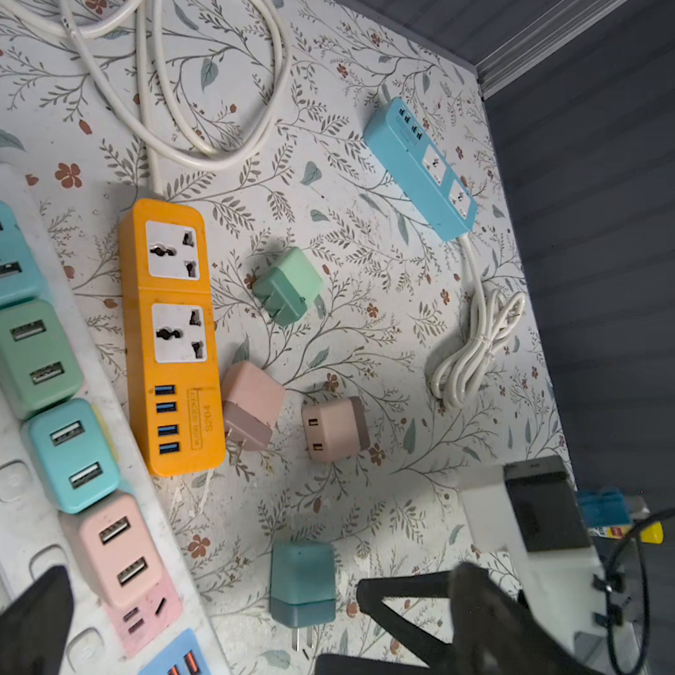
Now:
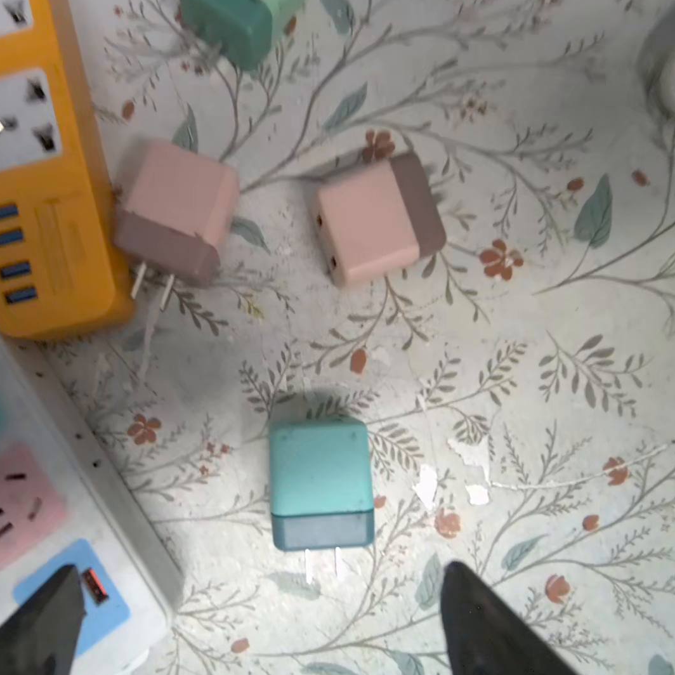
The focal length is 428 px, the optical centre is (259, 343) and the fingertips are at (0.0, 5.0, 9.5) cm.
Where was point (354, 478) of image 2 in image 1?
[328, 578]
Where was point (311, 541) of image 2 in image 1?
[307, 620]
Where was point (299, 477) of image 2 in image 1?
[304, 578]
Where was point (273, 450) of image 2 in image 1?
[277, 561]
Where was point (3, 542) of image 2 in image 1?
[135, 635]
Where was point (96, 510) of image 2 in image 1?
[200, 605]
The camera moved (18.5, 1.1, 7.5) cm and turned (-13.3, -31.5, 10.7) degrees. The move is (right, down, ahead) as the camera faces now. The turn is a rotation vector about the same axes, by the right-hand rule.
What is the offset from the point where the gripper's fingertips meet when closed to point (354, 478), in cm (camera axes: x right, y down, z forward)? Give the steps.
Same point in image 1: (328, 578)
Lens distortion: small
Without the rotation = (328, 578) rotated by (13.3, 31.5, -10.7) degrees = (649, 466)
Shift in x = 649 - 354 = 295 px
Pixels from centre = 649 - 259 = 390 px
Depth = (focal length * move right - pixels from centre * move ahead) / shift = (428 * 18.5 - 390 * 7.5) / 295 = (7918 - 2925) / 295 = 4993 / 295 = 16.9 cm
Right of the camera ≈ 3.8 cm
Down from the camera ≈ 5.0 cm
Offset = (right, down, depth) - fingertips = (3.8, 5.0, 16.9) - (0.0, 5.0, 9.5) = (3.8, 0.0, 7.4) cm
Between the fingers? no
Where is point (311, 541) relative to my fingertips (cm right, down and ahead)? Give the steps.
Same point in image 1: (307, 620)
Lens distortion: small
Without the rotation = (307, 620) rotated by (13.3, 31.5, -10.7) degrees = (621, 509)
Shift in x = 621 - 311 = 310 px
Pixels from centre = 621 - 259 = 362 px
Depth = (focal length * move right - pixels from centre * move ahead) / shift = (428 * 18.5 - 362 * 7.5) / 310 = (7918 - 2715) / 310 = 5203 / 310 = 16.8 cm
Right of the camera ≈ 2.0 cm
Down from the camera ≈ 7.3 cm
Offset = (right, down, depth) - fingertips = (2.0, 7.3, 16.8) - (0.0, 5.0, 9.5) = (2.0, 2.3, 7.3) cm
Between the fingers? no
